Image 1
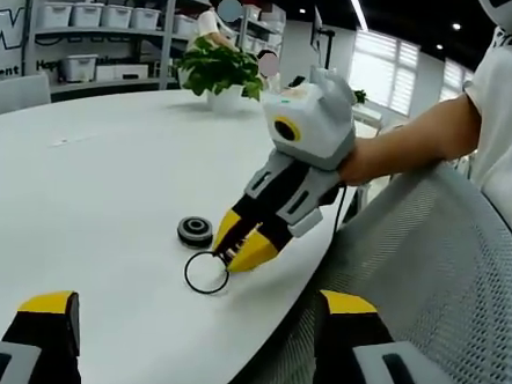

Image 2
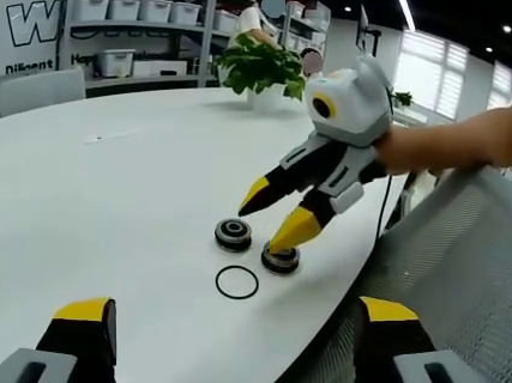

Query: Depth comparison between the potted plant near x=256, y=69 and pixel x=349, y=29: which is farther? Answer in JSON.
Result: {"estimate": "pixel x=349, y=29"}
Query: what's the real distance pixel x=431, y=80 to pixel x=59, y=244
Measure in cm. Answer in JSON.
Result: {"estimate_cm": 627.3}
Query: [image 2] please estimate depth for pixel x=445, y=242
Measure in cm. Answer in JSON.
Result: {"estimate_cm": 21.5}
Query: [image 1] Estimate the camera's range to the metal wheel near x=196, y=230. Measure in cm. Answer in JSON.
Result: {"estimate_cm": 28.0}
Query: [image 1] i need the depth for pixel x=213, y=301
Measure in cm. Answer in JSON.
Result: {"estimate_cm": 22.2}
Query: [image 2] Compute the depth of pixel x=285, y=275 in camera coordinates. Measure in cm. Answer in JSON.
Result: {"estimate_cm": 26.7}
